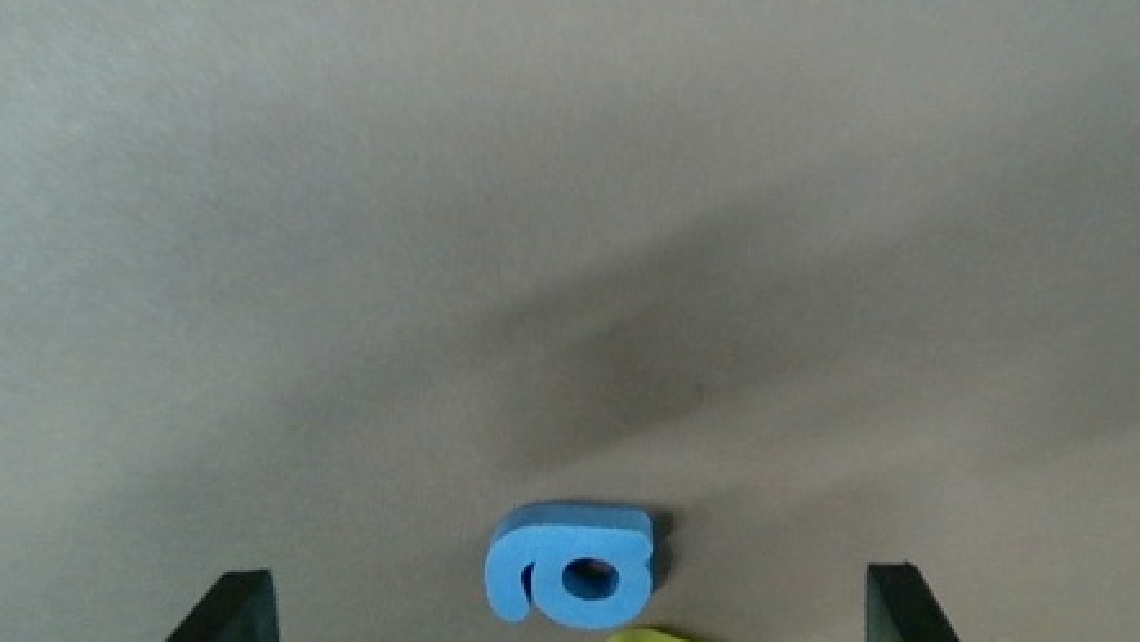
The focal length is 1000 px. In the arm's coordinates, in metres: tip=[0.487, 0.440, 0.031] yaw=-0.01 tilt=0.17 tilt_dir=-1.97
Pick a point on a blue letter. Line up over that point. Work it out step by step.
Blue letter: pixel (573, 563)
Spot straight below the gripper: (595, 474)
Error right in the image ~ -0.005 m
Error up in the image ~ -0.018 m
Image right, in the arm's axes = (cos(yaw), sin(yaw)) = (cos(-0.01), sin(-0.01)) = (1.000, -0.010)
Image up, in the arm's axes = (-sin(yaw), cos(yaw)) = (0.010, 1.000)
Move = error right * image right + error up * image up = -0.005 * (1.000, -0.010) + (-0.018) * (0.010, 1.000) = (-0.005, -0.018) m
Target = tip + move = (0.487, 0.440) + (-0.005, -0.018) = (0.482, 0.422) m
Distance to move = sqrt((-0.005)**2 + (-0.018)**2) = 0.019 m
Lined up to begin with (within 0.02 m)? 0.019 < 0.02, so yes
